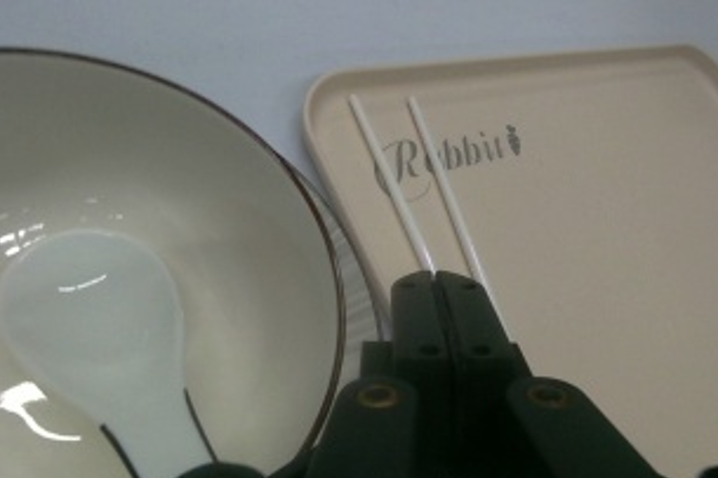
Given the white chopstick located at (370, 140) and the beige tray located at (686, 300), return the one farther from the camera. The beige tray
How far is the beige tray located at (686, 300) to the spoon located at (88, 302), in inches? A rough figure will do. ~12 inches
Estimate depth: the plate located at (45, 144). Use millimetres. ~142 millimetres
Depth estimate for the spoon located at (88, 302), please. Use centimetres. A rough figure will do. ~16 centimetres
